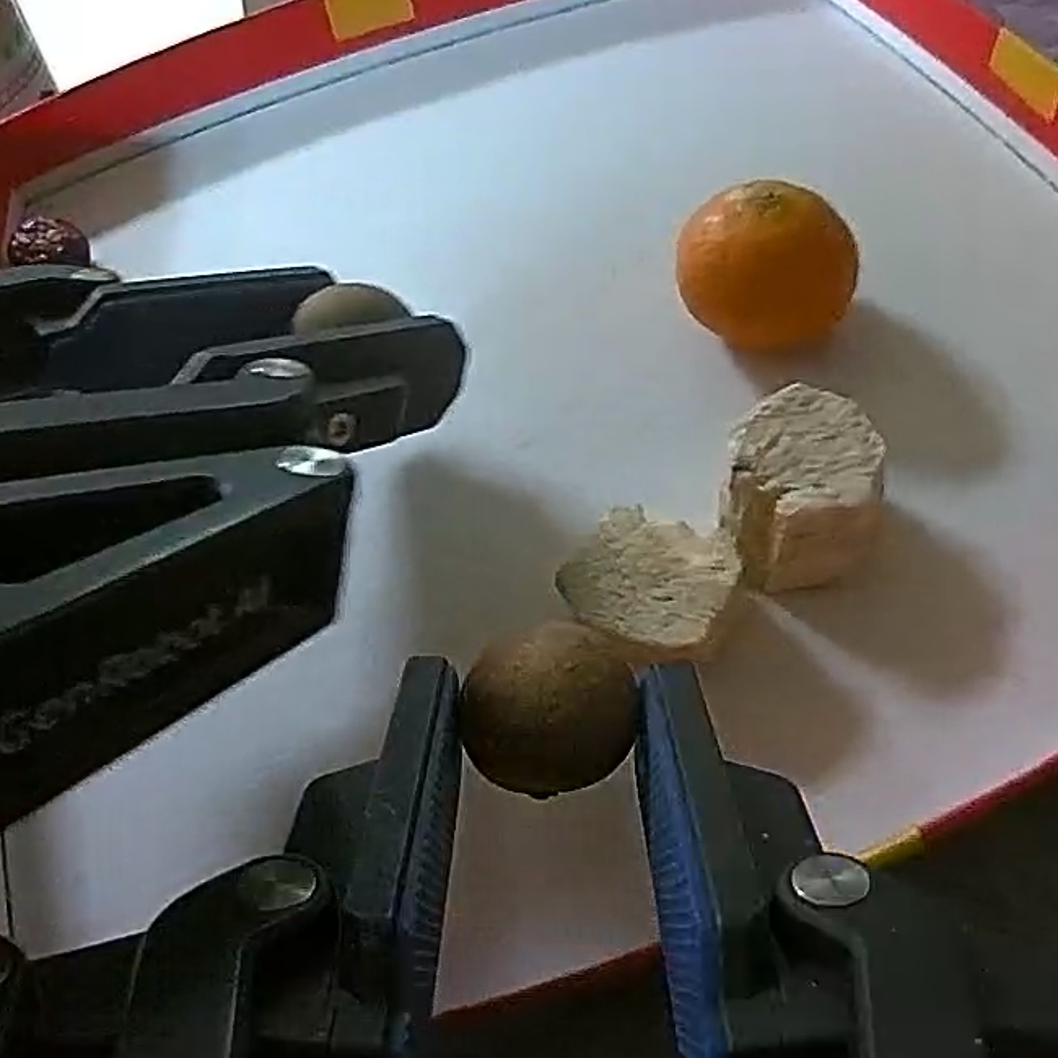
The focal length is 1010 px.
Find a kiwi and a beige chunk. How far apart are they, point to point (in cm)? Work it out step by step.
Kiwi: at (550, 702), depth: about 10.9 cm
Beige chunk: at (804, 459), depth: about 14.9 cm
Offset across the image: about 4.7 cm
Depth offset = 14.9 - 10.9 = 4.0 cm
Straight-line distance = sqrt(offset across the image^2 + depth offset^2) = sqrt(4.7^2 + 4.0^2) = 6.2 cm
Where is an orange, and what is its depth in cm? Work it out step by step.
Position in the image: (767, 261)
Opposite edges: (676, 265), (858, 265)
Size in the image = 858 - 676 = 182 px
Real size: about 3.3 cm
Depth = focal length * real size / size in the image = 1010 * 3.3 / 182 = 18.3 cm
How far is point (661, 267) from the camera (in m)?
0.21
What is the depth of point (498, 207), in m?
0.23
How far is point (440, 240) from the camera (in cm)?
22.5
